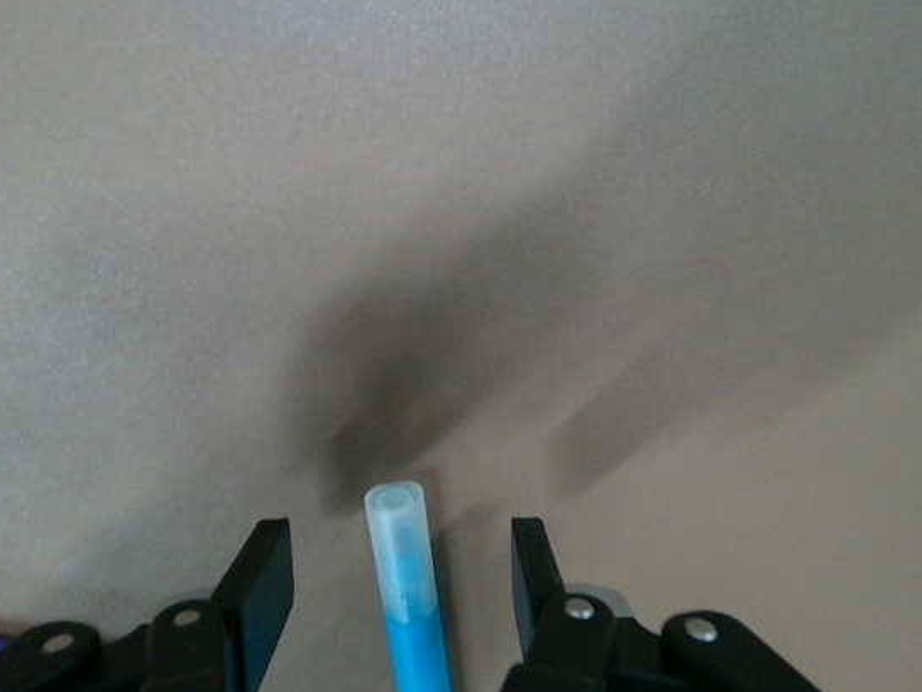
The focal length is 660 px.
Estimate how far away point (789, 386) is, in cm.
17.4
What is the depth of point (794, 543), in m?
0.19
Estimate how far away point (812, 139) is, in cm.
15.5
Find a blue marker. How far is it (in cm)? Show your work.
Pixel: (400, 549)
Edge pixels: (382, 603), (438, 596)
Apparent size = sqrt((438 - 382)^2 + (603 - 596)^2) = 56 px
Real size: about 1.4 cm
Depth = focal length * real size / apparent size = 660 * 1.4 / 56 = 16.5 cm
